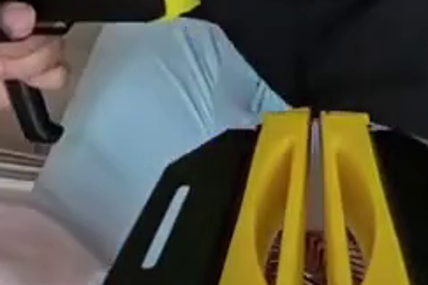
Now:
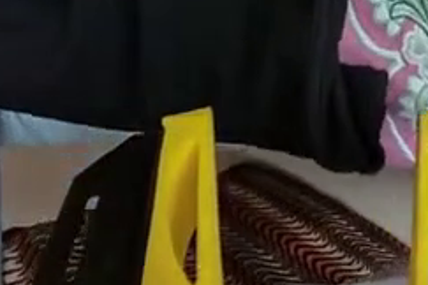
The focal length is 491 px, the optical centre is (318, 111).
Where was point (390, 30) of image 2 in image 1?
out of view
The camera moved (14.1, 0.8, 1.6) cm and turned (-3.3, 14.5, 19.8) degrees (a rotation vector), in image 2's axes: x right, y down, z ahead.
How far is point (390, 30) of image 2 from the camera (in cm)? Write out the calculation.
Same point in image 1: out of view, so can't triangulate
Depth by eye: about 15.8 cm
